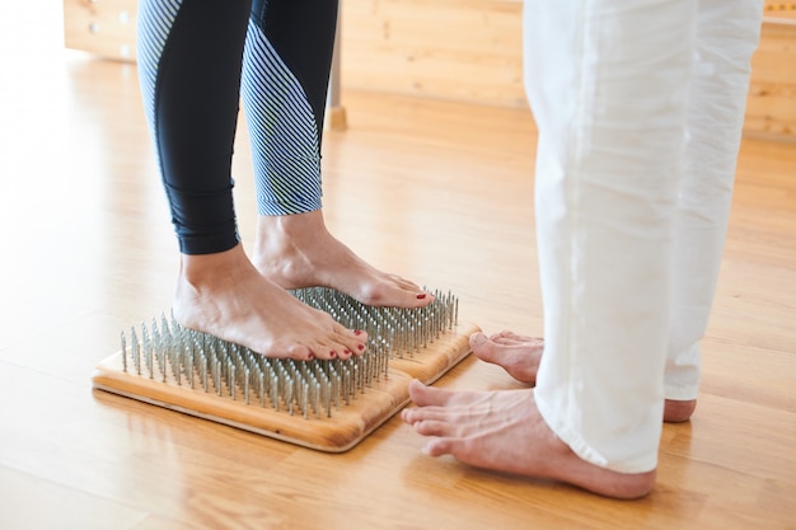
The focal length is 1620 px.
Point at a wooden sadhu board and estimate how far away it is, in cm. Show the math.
Location: (298, 423)
Opposite edges: (99, 389), (469, 351)
Span in the image = sqrt((469 - 99)**2 + (389 - 351)**2) = 372 px
Physical span ~ 41.0 cm
Depth = focal length * physical span / span in the image = 1620 * 41.0 / 372 = 178.5 cm
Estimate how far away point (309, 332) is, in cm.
181.4
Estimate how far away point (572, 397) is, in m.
1.580
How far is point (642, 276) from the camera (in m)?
1.528
